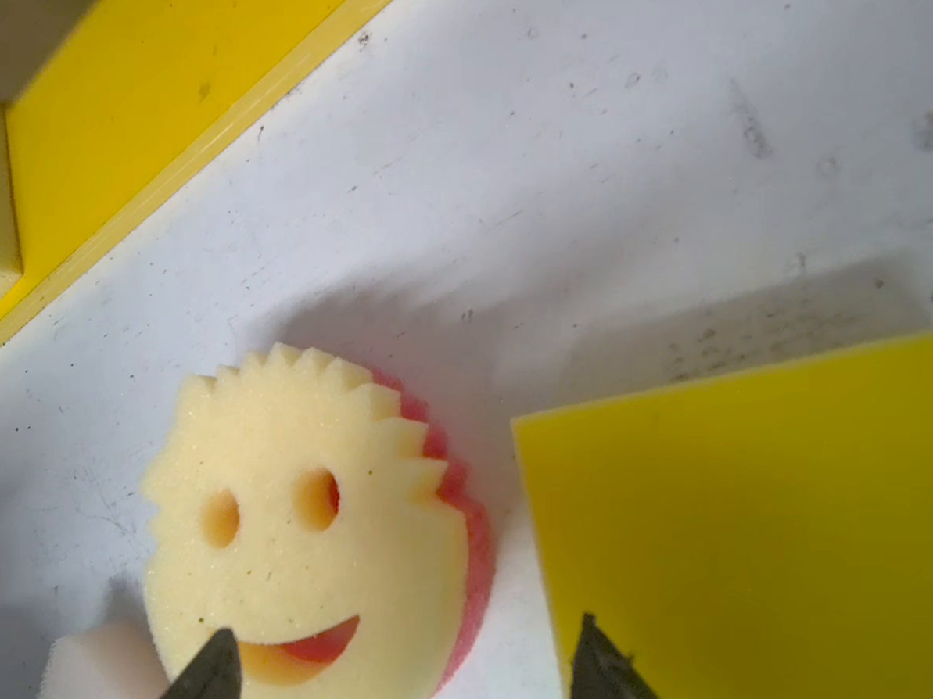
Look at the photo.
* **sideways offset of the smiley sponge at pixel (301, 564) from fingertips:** 1 inch left
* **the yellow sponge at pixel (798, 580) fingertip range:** 3 inches
